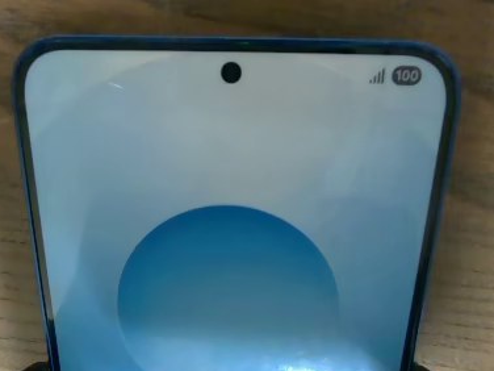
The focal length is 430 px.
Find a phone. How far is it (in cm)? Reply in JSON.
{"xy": [237, 158], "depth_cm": 7.3}
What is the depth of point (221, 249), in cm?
7.9
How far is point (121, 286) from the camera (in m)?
0.081
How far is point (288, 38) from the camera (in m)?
0.077
